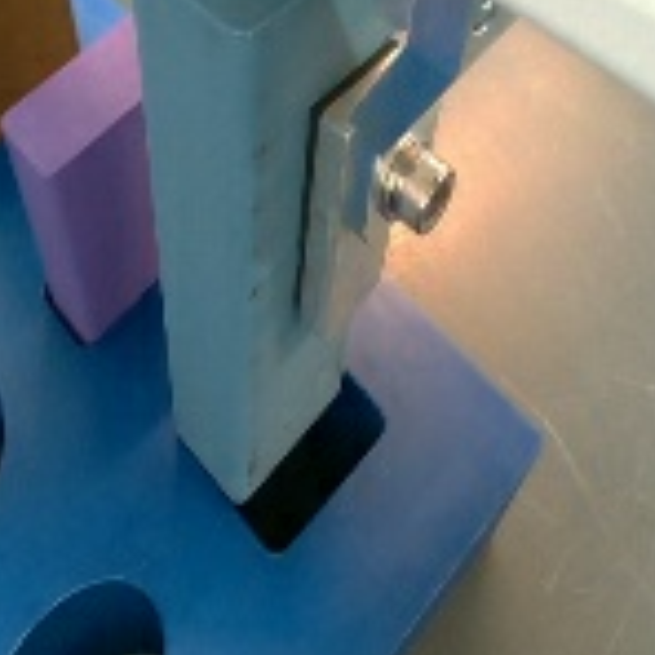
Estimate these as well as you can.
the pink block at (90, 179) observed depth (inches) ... 6.3
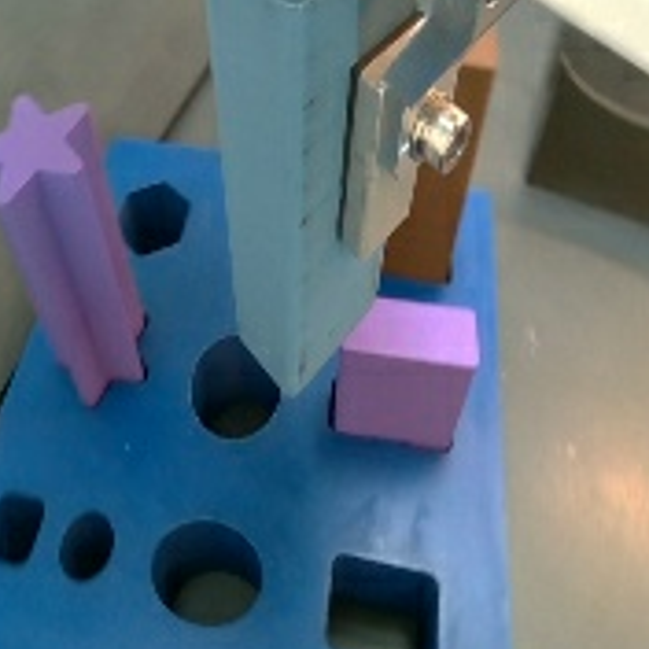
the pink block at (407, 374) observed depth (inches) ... 9.0
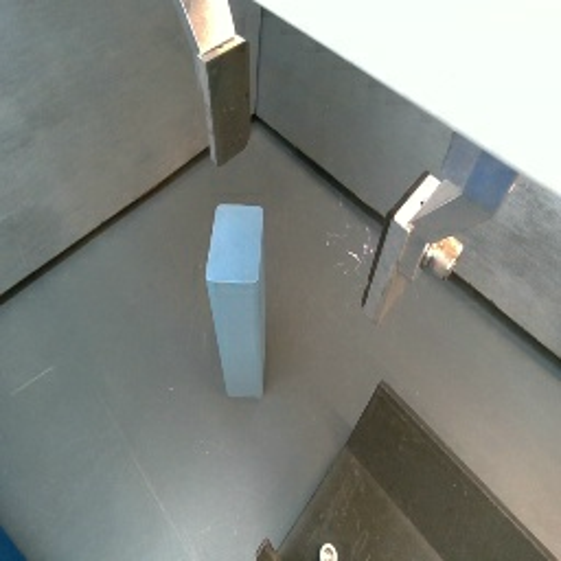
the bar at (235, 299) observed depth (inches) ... 6.7
